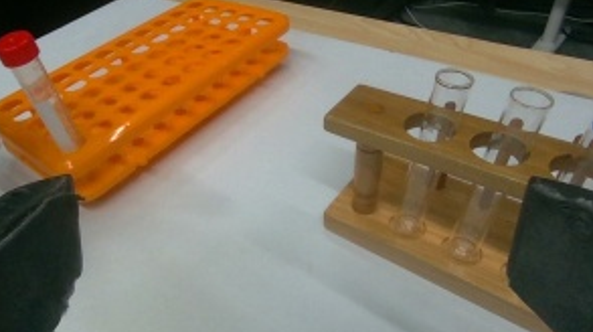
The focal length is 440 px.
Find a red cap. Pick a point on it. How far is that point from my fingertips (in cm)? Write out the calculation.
Where the fingertips would meet: at (282, 201), depth ≈ 11.2 cm
Red cap: at (15, 47), depth ≈ 23.0 cm
Ahead = object depth − fingertip depth = 23.0 − 11.2 = 11.8 cm
Right of the fingertips ≈ -13.1 cm
Down from the fingertips ≈ -7.2 cm
Straight-line distance = √(ahead² + right² + down²) = √(11.8² + (-13.1)² + (-7.2)²) = 19.0 cm
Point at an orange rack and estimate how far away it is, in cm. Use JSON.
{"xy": [152, 81], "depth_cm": 33.5}
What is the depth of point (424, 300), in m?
0.226
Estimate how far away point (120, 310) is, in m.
0.245
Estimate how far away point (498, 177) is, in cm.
17.1
